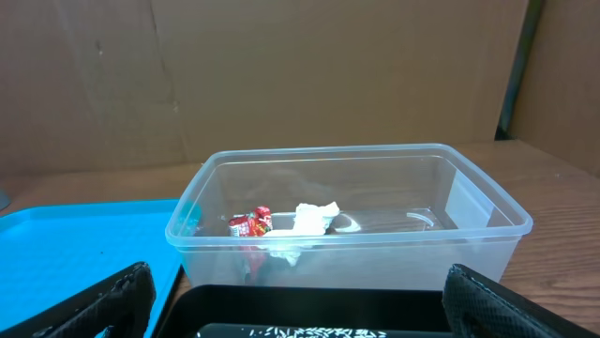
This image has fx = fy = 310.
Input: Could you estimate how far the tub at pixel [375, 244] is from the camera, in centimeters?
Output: Its depth is about 24.1 cm.
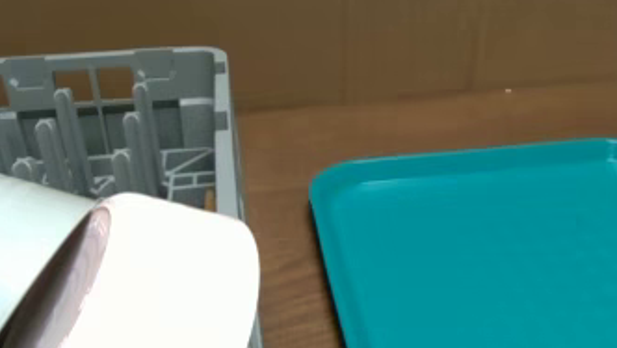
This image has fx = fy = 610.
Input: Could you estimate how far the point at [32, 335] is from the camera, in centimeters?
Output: Its depth is about 19.8 cm.
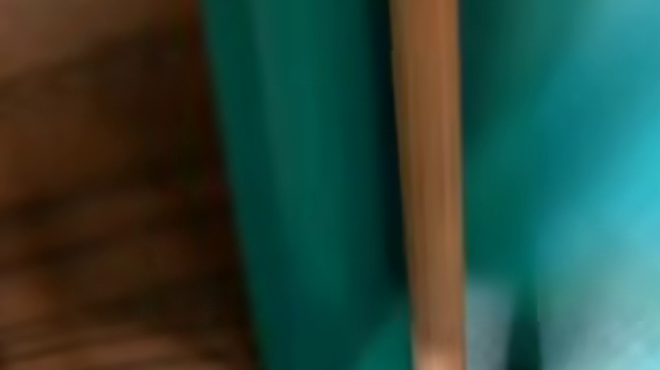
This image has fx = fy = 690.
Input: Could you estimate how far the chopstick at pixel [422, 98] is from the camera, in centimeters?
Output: Its depth is about 7.4 cm.
